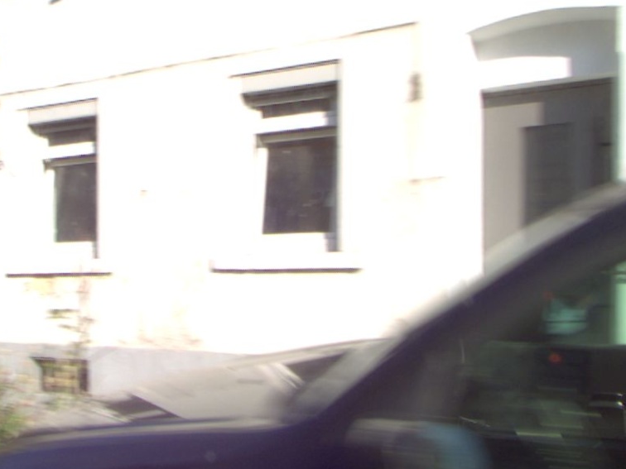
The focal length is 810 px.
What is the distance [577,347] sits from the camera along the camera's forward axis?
5.24 ft

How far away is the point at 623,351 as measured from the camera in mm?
1511

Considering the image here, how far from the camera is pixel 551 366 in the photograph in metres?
1.58

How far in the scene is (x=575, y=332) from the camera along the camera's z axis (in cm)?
153

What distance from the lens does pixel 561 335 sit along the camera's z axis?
153 centimetres

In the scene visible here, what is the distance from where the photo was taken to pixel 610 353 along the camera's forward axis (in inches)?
59.7

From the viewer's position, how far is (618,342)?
5.03 feet

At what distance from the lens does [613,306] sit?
1.59m
